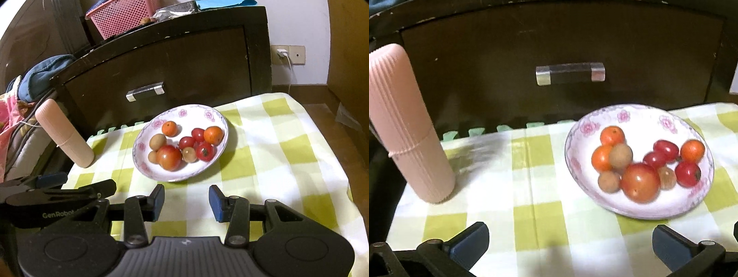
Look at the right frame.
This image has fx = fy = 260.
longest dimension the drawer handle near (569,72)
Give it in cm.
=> approximately 9.1 centimeters
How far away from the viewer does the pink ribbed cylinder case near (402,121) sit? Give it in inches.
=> approximately 7.8 inches
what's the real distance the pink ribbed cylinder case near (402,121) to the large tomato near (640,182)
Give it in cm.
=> approximately 24.6 centimeters
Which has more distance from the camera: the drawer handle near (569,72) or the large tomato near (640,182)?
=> the drawer handle
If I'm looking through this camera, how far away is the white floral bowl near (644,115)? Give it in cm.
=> approximately 35.6 centimeters
